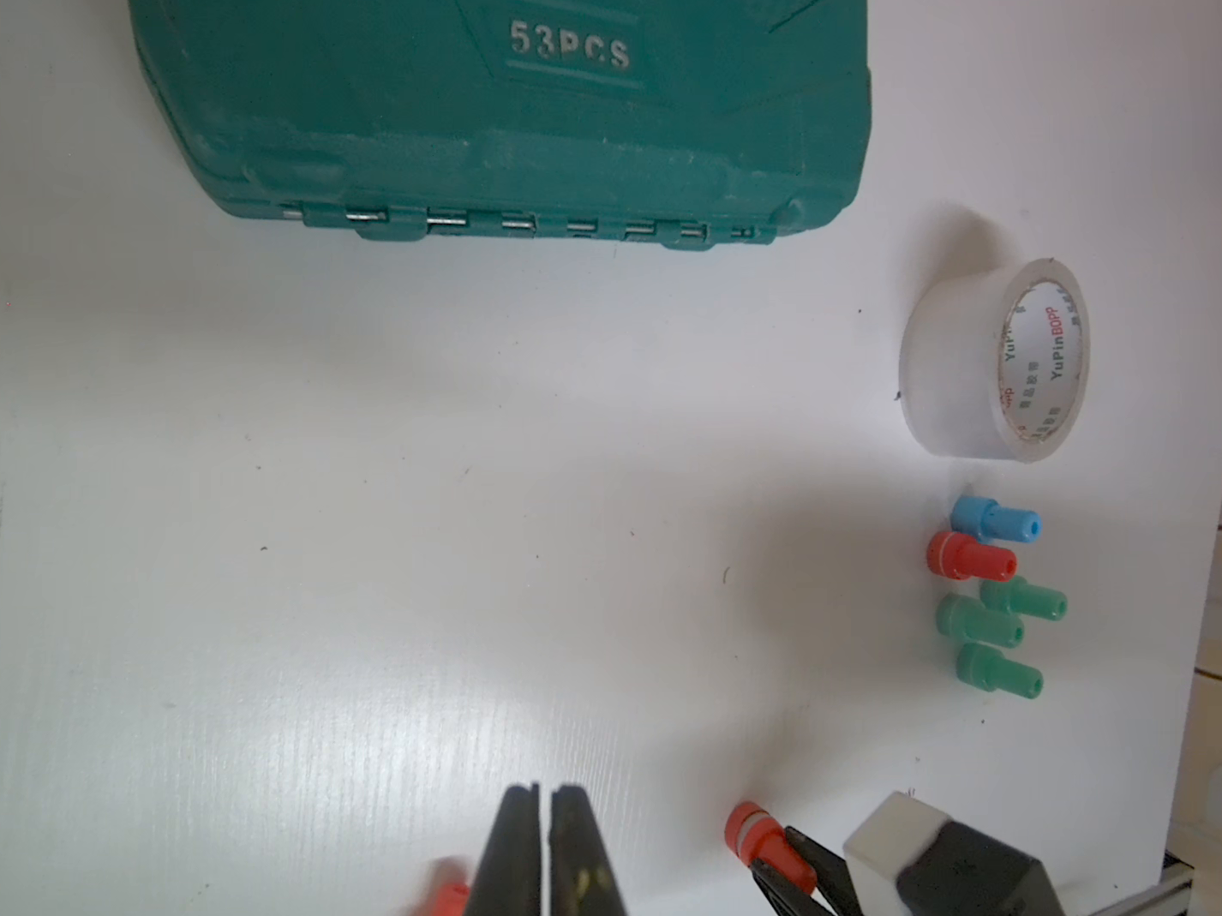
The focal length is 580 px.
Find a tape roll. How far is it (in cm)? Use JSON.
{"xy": [991, 369], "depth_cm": 28.5}
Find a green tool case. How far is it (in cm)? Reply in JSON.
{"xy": [392, 109], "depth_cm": 15.0}
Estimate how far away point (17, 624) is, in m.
0.17
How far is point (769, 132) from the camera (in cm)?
20.0
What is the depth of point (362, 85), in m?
0.15
